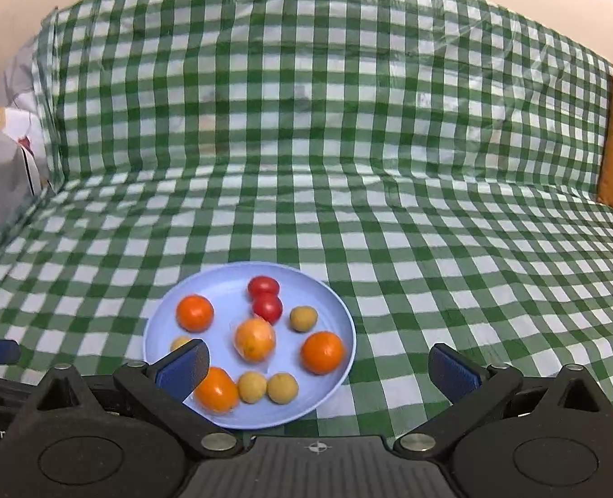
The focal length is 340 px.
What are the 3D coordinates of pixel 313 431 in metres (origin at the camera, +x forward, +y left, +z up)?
(0.246, -0.005, -0.148)

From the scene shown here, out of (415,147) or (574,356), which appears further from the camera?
(415,147)

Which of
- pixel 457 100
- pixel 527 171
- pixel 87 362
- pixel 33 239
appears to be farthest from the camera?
pixel 527 171

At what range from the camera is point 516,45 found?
1.860 feet

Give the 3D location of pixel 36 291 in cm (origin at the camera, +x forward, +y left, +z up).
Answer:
(34.0, 36.1, -5.1)

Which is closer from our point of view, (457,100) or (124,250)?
(124,250)

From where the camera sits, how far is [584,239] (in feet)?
1.717

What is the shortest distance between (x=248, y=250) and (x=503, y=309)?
33.5cm

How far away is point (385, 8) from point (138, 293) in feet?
2.185

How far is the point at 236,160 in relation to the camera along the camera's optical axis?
2.119ft

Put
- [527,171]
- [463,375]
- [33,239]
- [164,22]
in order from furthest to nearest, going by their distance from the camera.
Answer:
[527,171], [164,22], [33,239], [463,375]

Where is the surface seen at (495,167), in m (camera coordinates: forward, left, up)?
(0.671, -0.429, 0.192)

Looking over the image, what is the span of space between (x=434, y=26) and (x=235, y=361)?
2.317 feet

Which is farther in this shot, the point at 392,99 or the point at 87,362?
the point at 392,99

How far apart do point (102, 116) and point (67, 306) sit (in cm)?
42.8

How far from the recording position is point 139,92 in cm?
55.5

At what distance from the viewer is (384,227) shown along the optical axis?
1.613 ft

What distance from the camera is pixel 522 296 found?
37.9 centimetres

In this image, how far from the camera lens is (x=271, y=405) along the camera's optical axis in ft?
0.849

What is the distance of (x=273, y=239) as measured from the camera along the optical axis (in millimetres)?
457

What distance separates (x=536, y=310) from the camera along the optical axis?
35.9 cm

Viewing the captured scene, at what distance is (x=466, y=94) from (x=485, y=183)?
19.7 cm

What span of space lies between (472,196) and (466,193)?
0.014m
